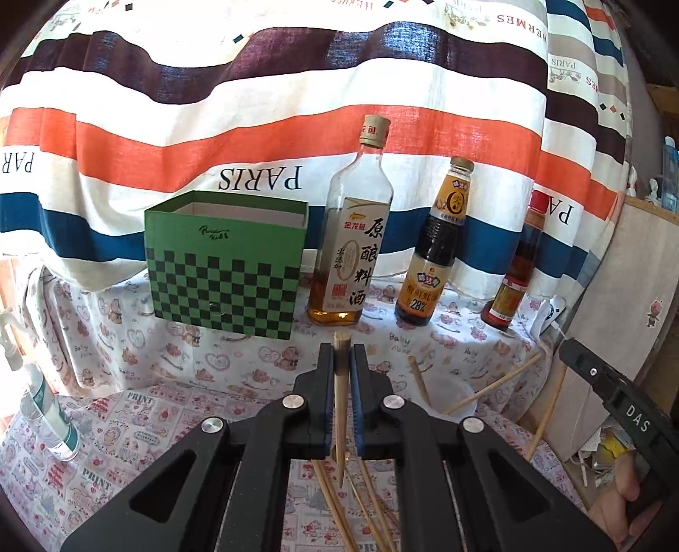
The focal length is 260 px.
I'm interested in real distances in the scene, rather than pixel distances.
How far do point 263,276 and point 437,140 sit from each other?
276mm

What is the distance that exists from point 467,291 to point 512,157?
19.6cm

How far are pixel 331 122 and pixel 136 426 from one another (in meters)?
0.49

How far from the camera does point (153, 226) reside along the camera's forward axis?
21.1cm

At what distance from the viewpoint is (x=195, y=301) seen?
0.841 feet

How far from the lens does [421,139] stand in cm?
28.0

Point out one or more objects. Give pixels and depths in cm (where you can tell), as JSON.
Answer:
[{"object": "green checkered box", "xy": [224, 263], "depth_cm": 23.9}, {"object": "wooden chopstick", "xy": [340, 407], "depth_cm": 12.4}, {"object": "dark sauce bottle", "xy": [432, 254], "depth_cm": 32.9}, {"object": "spray bottle", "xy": [46, 420]}, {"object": "cooking wine bottle", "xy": [352, 251], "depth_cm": 28.8}, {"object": "clear plastic cup", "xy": [452, 397]}]

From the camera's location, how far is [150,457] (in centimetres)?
20.9

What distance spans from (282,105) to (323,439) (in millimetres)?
333

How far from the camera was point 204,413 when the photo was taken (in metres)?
0.31

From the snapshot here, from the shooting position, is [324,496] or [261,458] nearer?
[261,458]

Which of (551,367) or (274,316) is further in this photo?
(551,367)

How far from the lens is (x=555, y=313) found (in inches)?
15.41

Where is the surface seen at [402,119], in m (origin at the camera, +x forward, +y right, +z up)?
(0.264, 0.078, 0.200)

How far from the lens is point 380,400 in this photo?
8.0cm

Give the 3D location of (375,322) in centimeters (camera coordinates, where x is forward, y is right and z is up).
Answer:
(36.2, 5.2, -5.4)

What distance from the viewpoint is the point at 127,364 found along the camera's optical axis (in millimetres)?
294
